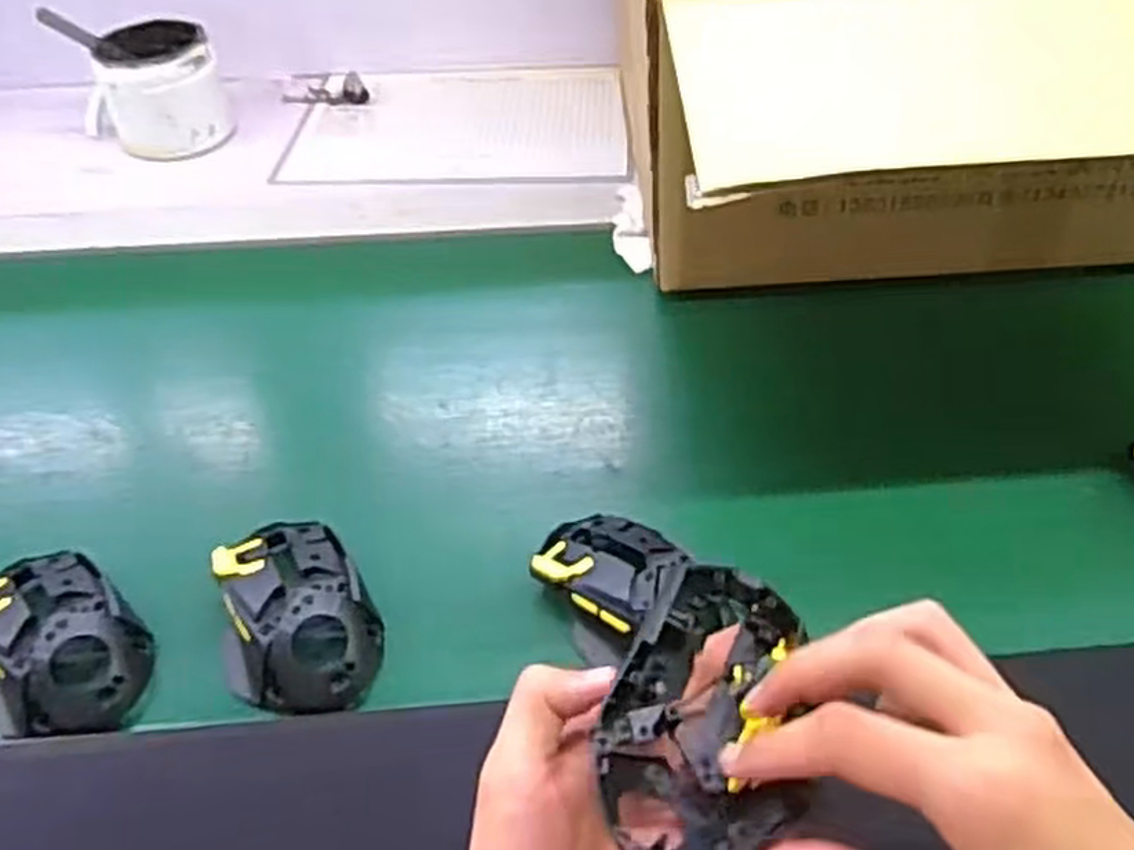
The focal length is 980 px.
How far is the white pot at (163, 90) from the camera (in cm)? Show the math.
Endpoints: (97, 94), (228, 94)
True size: about 11.5 cm
Size in pixels = 228 - 97 = 131 px
Distance = focal length * true size / size in pixels = 980 * 11.5 / 131 = 86.0 cm
